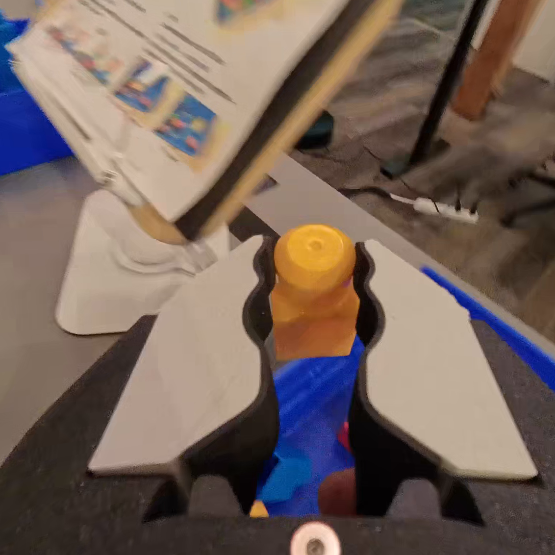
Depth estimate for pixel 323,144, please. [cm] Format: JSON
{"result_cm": 203.6}
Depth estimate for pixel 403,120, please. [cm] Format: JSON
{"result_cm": 235.3}
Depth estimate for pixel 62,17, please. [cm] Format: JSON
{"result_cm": 37.5}
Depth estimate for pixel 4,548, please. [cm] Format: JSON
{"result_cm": 5.6}
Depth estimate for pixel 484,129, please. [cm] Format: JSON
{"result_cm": 240.1}
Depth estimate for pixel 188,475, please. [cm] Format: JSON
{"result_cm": 6.4}
